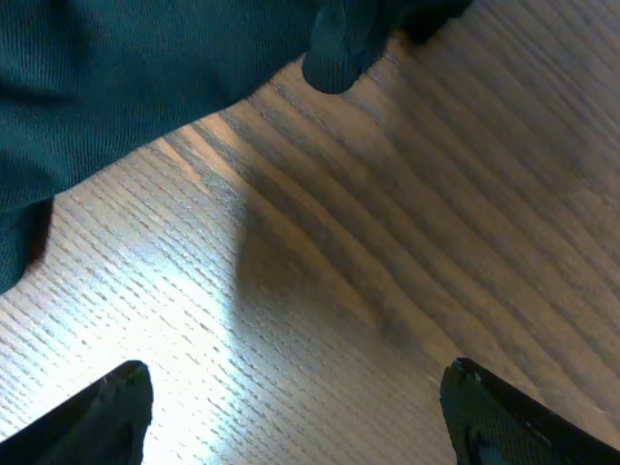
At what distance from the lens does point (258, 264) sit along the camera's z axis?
0.15 meters

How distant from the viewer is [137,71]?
125mm

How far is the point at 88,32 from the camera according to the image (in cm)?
12.1

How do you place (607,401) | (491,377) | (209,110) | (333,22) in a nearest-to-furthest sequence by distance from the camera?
(491,377), (333,22), (209,110), (607,401)

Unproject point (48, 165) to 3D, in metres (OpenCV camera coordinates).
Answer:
(-0.079, -0.020, 0.123)

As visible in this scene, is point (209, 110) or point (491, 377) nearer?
point (491, 377)

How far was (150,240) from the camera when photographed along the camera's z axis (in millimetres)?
143

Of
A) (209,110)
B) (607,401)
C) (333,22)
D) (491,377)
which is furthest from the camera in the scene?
(607,401)

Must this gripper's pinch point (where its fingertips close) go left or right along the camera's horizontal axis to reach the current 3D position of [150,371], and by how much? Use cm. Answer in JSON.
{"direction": "left", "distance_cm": 5.3}

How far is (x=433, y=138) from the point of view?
0.15 meters

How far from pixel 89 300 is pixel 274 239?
0.223ft

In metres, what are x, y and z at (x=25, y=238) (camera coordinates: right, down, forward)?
(-0.092, 0.002, 0.132)

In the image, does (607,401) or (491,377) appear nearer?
(491,377)

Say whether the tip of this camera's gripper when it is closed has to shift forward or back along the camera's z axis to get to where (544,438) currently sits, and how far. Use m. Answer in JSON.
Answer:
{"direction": "back", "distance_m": 0.033}

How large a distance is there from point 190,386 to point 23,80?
0.11 metres

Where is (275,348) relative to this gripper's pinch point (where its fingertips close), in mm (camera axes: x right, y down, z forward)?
(-9, 7, 54)

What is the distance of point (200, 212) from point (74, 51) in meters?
0.06

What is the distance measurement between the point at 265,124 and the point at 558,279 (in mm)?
119

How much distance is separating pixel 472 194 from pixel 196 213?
0.317ft

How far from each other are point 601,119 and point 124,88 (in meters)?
0.16

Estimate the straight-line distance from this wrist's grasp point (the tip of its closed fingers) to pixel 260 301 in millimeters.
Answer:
55

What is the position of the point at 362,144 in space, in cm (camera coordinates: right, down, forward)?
(1.8, -3.1, 14.6)

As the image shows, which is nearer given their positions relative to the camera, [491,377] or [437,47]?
[491,377]

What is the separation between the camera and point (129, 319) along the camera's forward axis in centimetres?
14.5

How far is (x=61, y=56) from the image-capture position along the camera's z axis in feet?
0.39

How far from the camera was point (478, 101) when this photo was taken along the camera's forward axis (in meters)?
0.15

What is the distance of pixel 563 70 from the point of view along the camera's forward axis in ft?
0.49
